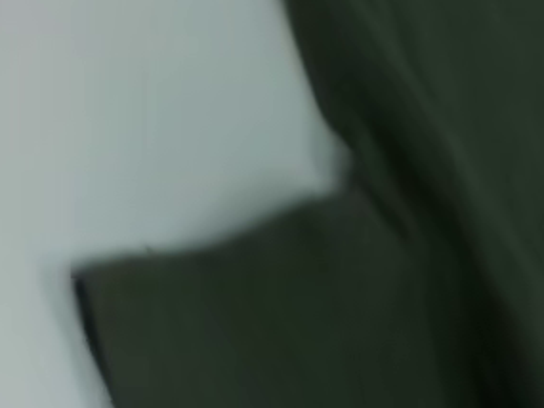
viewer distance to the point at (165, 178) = 27.2 cm
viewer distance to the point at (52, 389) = 22.8 cm
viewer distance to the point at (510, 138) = 33.6 cm
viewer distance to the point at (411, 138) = 30.9 cm
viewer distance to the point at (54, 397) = 22.8 cm
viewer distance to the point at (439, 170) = 30.4 cm
